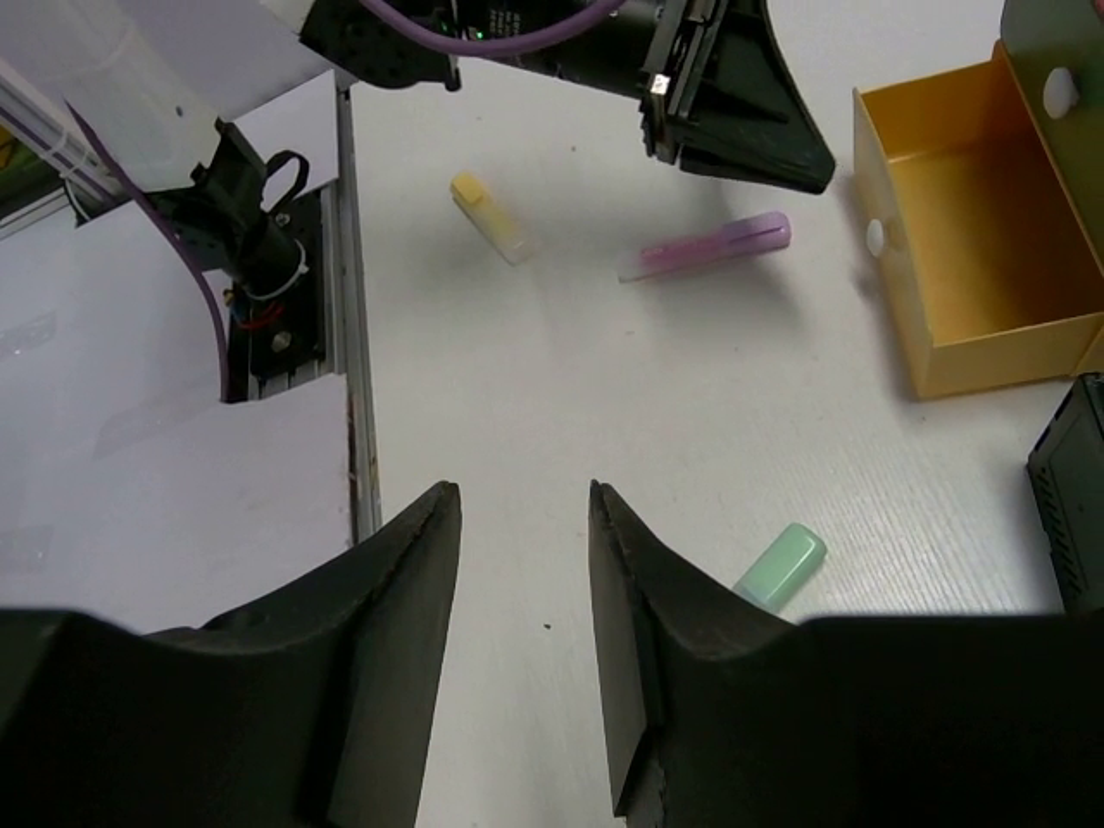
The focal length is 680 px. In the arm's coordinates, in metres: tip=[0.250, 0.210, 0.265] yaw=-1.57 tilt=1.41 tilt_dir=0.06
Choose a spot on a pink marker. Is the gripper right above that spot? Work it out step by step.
Pink marker: at (708, 250)
Where the gripper would land: (692, 676)
Error right in the image: about 0.038 m
Error up in the image: about 0.272 m
Image right, in the arm's axes = (cos(yaw), sin(yaw)) = (cos(-1.57), sin(-1.57)) = (0.001, -1.000)
Image up, in the arm's axes = (-sin(yaw), cos(yaw)) = (1.000, 0.001)
Move = error right * image right + error up * image up = 0.038 * (0.001, -1.000) + 0.272 * (1.000, 0.001) = (0.272, -0.038) m
Target = tip + move = (0.250, 0.210) + (0.272, -0.038) = (0.522, 0.172) m
Distance to move = sqrt(0.272^2 + (-0.038)^2) = 0.275 m
Lined up (within 0.02 m)? 0.275 >= 0.02, so no
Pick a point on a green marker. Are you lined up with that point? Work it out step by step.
Green marker: at (780, 566)
Where the gripper would land: (692, 676)
Error right in the image: about 0.053 m
Error up in the image: about 0.051 m
Image right, in the arm's axes = (cos(yaw), sin(yaw)) = (cos(-1.57), sin(-1.57)) = (0.001, -1.000)
Image up, in the arm's axes = (-sin(yaw), cos(yaw)) = (1.000, 0.001)
Move = error right * image right + error up * image up = 0.053 * (0.001, -1.000) + 0.051 * (1.000, 0.001) = (0.051, -0.053) m
Target = tip + move = (0.250, 0.210) + (0.051, -0.053) = (0.301, 0.157) m
Distance to move = sqrt(0.051^2 + (-0.053)^2) = 0.074 m
Lined up (within 0.02 m)? 0.074 >= 0.02, so no
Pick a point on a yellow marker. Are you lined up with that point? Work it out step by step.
Yellow marker: at (492, 216)
Where the gripper would land: (692, 676)
Error right in the image: about -0.128 m
Error up in the image: about 0.361 m
Image right, in the arm's axes = (cos(yaw), sin(yaw)) = (cos(-1.57), sin(-1.57)) = (0.001, -1.000)
Image up, in the arm's axes = (-sin(yaw), cos(yaw)) = (1.000, 0.001)
Move = error right * image right + error up * image up = -0.128 * (0.001, -1.000) + 0.361 * (1.000, 0.001) = (0.361, 0.128) m
Target = tip + move = (0.250, 0.210) + (0.361, 0.128) = (0.611, 0.338) m
Distance to move = sqrt(0.361^2 + 0.128^2) = 0.383 m
Lined up (within 0.02 m)? 0.383 >= 0.02, so no
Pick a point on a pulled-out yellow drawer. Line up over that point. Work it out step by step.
Pulled-out yellow drawer: at (966, 225)
Where the gripper would land: (692, 676)
Error right in the image: about 0.195 m
Error up in the image: about 0.254 m
Image right, in the arm's axes = (cos(yaw), sin(yaw)) = (cos(-1.57), sin(-1.57)) = (0.001, -1.000)
Image up, in the arm's axes = (-sin(yaw), cos(yaw)) = (1.000, 0.001)
Move = error right * image right + error up * image up = 0.195 * (0.001, -1.000) + 0.254 * (1.000, 0.001) = (0.254, -0.195) m
Target = tip + move = (0.250, 0.210) + (0.254, -0.195) = (0.504, 0.015) m
Distance to move = sqrt(0.254^2 + (-0.195)^2) = 0.320 m
Lined up before moving (within 0.02 m)? 0.320 >= 0.02, so no
